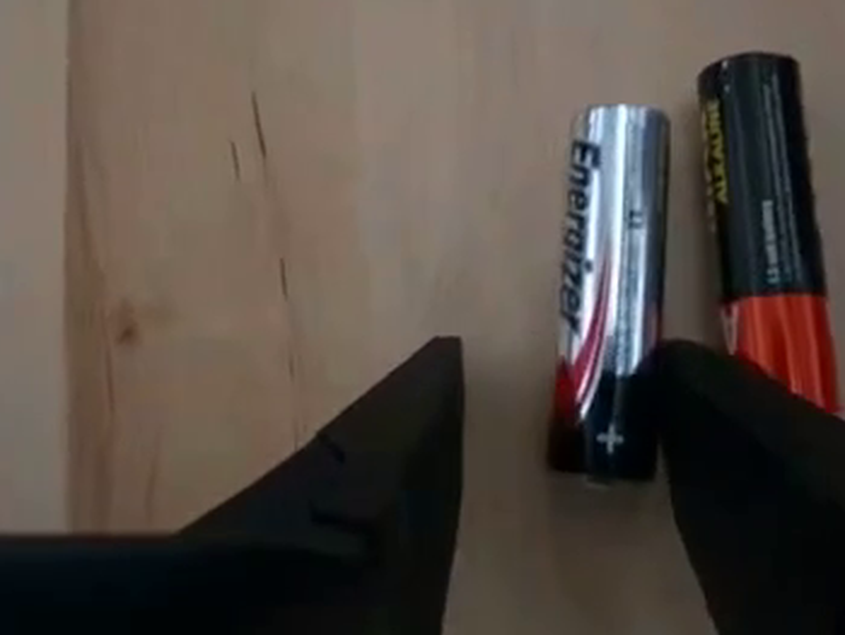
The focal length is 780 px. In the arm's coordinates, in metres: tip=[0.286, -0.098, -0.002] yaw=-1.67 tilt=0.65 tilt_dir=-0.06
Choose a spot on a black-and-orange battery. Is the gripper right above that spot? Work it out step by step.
Black-and-orange battery: pixel (749, 83)
Where the gripper would land: (555, 372)
Gap right in the picture ~ 0.026 m
Gap up in the picture ~ 0.037 m
Picture right, in the arm's axes = (cos(yaw), sin(yaw)) = (cos(-1.67), sin(-1.67)) = (-0.099, -0.995)
Picture up, in the arm's axes = (-sin(yaw), cos(yaw)) = (0.995, -0.099)
Move = gap right * picture right + gap up * picture up = 0.026 * (-0.099, -0.995) + 0.037 * (0.995, -0.099) = (0.034, -0.030) m
Target = tip + move = (0.286, -0.098) + (0.034, -0.030) = (0.320, -0.128) m
Distance to move = sqrt(0.034**2 + (-0.030)**2) = 0.045 m
Lined up (within 0.02 m)? 0.045 >= 0.02, so no
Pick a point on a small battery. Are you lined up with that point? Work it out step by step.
Small battery: pixel (619, 143)
Where the gripper would land: (555, 372)
Gap right in the picture ~ 0.008 m
Gap up in the picture ~ 0.028 m
Picture right, in the arm's axes = (cos(yaw), sin(yaw)) = (cos(-1.67), sin(-1.67)) = (-0.099, -0.995)
Picture up, in the arm's axes = (-sin(yaw), cos(yaw)) = (0.995, -0.099)
Move = gap right * picture right + gap up * picture up = 0.008 * (-0.099, -0.995) + 0.028 * (0.995, -0.099) = (0.027, -0.011) m
Target = tip + move = (0.286, -0.098) + (0.027, -0.011) = (0.313, -0.109) m
Distance to move = sqrt(0.027**2 + (-0.011)**2) = 0.029 m
Lined up (within 0.02 m)? 0.029 >= 0.02, so no
